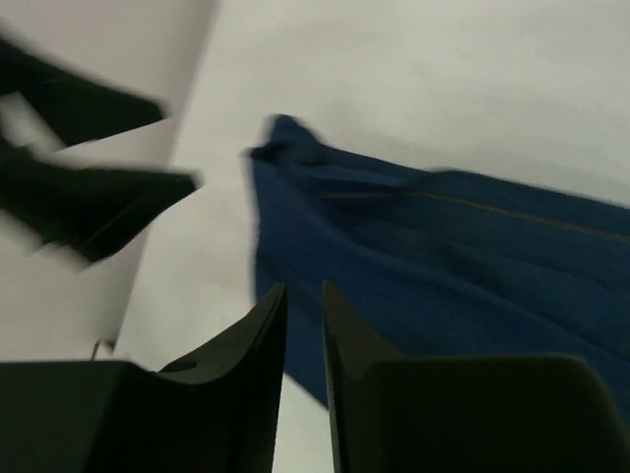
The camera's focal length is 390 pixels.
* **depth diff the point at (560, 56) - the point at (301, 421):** -3.6 inches
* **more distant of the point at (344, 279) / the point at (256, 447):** The point at (344, 279)
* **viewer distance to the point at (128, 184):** 8.9 inches
